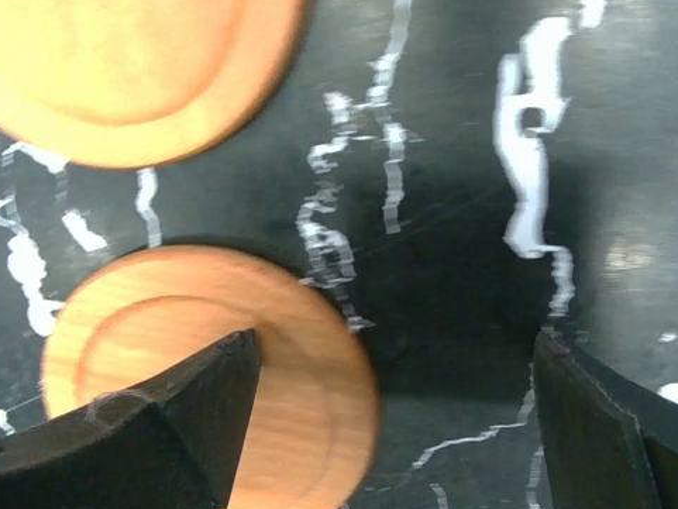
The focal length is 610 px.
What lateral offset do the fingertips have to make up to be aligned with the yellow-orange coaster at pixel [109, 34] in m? left by 0.06
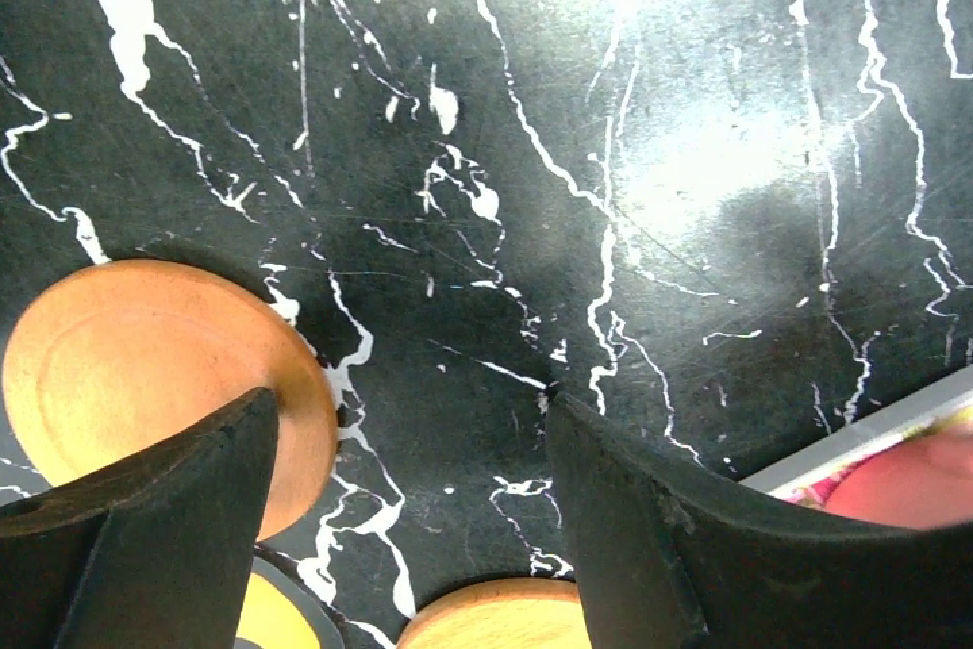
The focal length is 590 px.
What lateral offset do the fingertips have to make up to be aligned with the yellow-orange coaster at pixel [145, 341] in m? left by 0.07
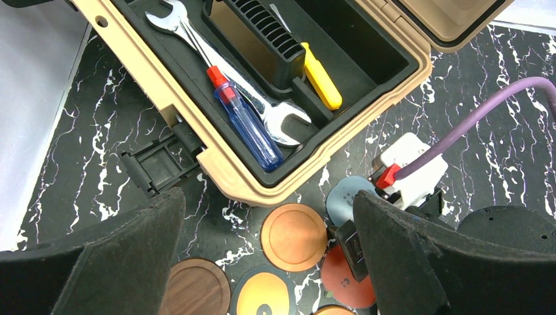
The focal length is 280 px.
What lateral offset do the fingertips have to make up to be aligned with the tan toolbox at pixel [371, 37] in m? right by 0.11
